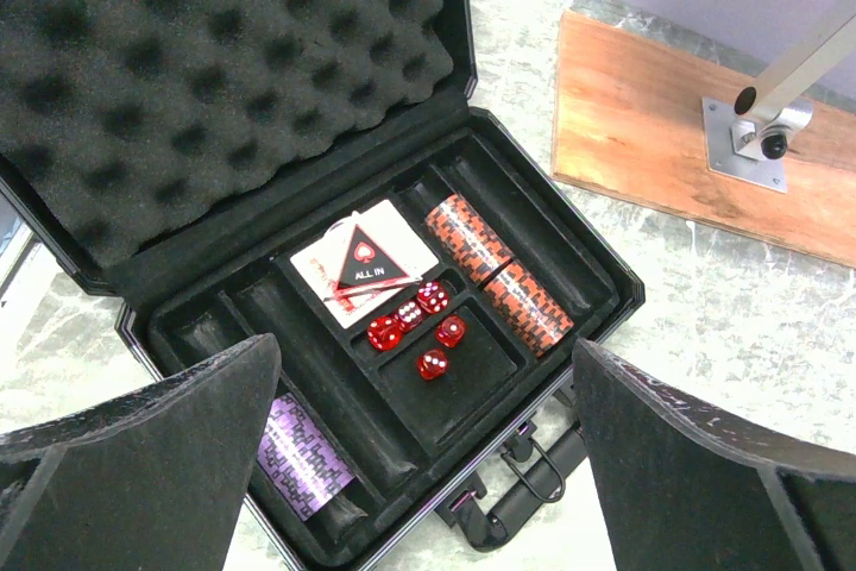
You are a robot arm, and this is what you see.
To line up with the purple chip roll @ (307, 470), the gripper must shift left.
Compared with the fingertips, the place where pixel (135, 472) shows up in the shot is lower.
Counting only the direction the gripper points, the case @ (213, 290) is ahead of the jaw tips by 13.0 cm.
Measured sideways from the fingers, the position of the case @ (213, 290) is 14.8 cm left.
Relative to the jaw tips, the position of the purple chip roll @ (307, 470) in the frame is lower.
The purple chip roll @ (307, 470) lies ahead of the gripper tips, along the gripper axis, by 2.6 cm.
